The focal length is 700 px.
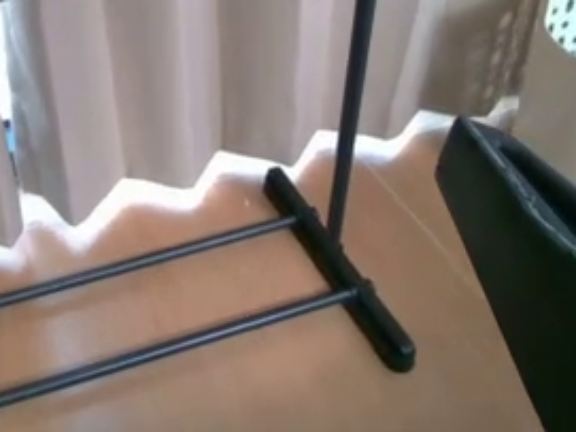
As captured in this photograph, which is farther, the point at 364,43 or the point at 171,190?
the point at 171,190

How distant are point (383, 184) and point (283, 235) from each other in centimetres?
22.7

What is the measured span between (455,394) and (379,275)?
0.22 meters

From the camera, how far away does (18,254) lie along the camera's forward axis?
1077 millimetres

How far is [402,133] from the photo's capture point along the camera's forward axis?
1.33 metres

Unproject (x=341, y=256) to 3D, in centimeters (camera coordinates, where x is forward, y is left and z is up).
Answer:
(107.5, -7.3, -5.9)

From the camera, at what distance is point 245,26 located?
106.6 cm

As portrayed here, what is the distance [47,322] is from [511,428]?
62.5cm

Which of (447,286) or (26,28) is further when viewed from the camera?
(447,286)

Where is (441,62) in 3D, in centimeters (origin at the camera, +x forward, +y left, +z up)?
(128.4, -26.1, 27.0)

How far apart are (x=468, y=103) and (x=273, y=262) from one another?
0.51m

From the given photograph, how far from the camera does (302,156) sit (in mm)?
1287

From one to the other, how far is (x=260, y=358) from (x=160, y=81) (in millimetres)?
429

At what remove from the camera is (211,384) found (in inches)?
36.82

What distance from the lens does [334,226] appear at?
106.8 cm

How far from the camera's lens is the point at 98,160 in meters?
1.08

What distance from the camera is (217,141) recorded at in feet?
3.96

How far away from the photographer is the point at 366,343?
1.01 metres

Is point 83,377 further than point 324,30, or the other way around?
point 324,30

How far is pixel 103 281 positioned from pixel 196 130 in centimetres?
28.6

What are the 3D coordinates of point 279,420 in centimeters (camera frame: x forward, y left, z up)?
(90.4, 1.5, -25.7)
